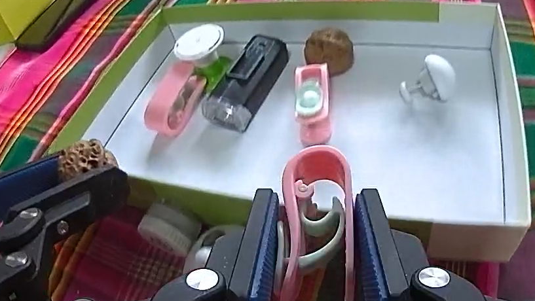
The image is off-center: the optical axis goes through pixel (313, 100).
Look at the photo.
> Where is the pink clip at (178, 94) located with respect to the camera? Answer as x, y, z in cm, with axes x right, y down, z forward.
-7.9, -0.4, 23.1
